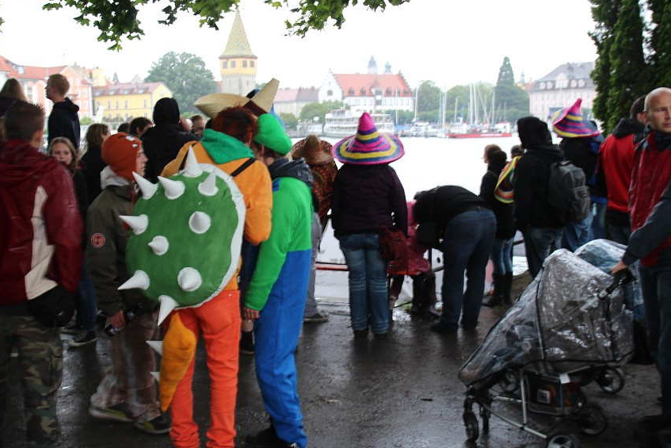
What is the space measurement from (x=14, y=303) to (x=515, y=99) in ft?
47.5

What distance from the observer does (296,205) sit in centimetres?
407

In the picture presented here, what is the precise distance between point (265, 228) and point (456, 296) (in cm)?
348

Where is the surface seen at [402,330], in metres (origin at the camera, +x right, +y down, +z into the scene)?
(0.66, 1.05, 7.19)

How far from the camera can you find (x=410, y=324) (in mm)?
7410

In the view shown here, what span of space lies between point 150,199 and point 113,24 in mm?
6272

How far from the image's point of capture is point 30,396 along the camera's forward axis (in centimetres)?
364

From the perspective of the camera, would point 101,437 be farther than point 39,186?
Yes

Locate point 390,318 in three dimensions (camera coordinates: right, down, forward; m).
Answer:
(0.55, 0.95, 7.33)

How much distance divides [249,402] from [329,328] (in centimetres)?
216

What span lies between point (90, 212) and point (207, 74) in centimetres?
954

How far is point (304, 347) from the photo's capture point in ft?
21.8

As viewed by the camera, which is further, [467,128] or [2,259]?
[467,128]

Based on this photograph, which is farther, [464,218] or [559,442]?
[464,218]

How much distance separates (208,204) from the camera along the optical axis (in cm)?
366

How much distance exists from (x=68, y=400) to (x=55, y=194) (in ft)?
7.45

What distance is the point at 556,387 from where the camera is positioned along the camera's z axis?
4.42 m

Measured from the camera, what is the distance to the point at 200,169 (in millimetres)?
3795

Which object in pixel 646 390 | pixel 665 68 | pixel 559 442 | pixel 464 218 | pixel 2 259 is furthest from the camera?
pixel 665 68

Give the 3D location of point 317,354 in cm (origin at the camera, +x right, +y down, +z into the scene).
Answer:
(-16, 116, 644)

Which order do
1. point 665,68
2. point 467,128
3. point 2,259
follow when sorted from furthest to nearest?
point 467,128 → point 665,68 → point 2,259

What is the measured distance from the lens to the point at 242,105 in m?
4.56

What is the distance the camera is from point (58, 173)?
366 cm
